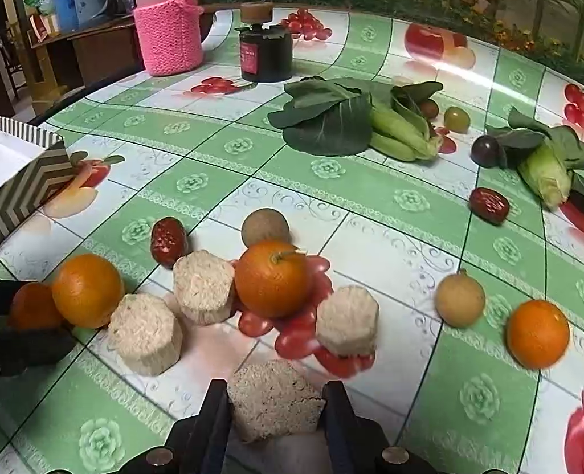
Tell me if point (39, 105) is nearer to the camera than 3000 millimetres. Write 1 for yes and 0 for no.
1
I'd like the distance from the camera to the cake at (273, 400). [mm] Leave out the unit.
99
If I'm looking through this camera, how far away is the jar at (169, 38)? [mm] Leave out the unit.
357
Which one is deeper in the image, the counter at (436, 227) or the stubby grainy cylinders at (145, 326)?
counter
